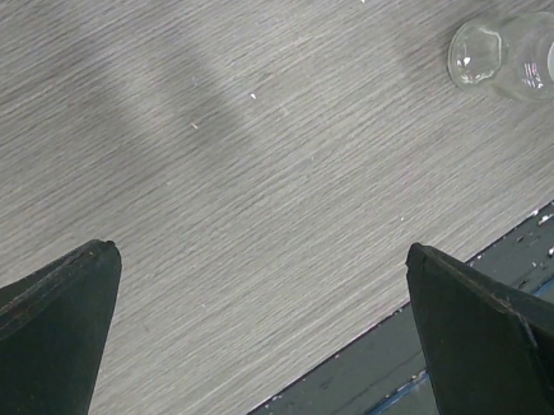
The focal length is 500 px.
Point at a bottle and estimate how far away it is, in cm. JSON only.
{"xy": [531, 56], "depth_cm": 24.6}
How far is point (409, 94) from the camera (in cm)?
29.5
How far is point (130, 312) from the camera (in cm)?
27.2
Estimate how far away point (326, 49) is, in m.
0.27
